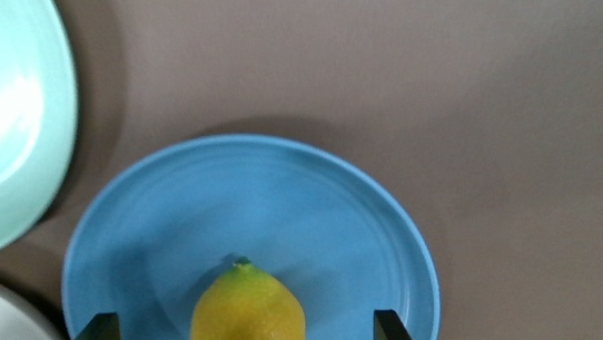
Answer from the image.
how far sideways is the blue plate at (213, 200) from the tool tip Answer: left 2.1 centimetres
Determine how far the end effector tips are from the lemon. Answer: about 3.2 centimetres
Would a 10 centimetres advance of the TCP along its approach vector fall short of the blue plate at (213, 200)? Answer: no
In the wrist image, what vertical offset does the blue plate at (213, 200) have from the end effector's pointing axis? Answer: up 3.2 centimetres
